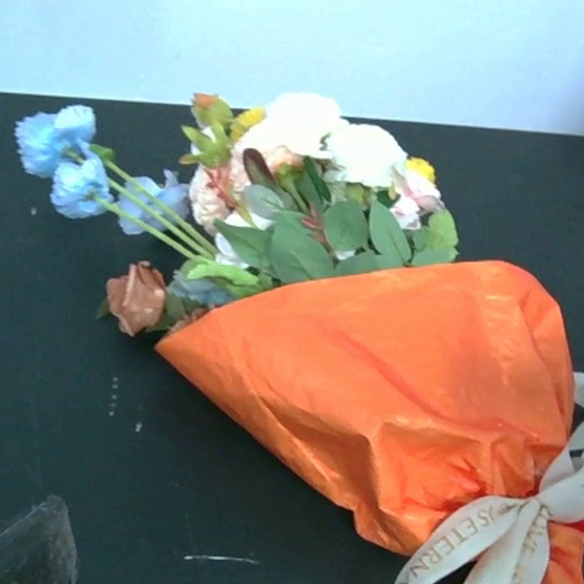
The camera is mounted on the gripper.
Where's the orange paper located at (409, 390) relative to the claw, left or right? right
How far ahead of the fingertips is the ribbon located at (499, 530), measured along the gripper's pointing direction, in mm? about 154 mm
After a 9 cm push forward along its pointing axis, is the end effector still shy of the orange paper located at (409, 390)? yep
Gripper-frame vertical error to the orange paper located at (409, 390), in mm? down by 85 mm
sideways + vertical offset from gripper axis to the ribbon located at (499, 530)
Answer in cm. right by 8.8 cm, down by 14.5 cm
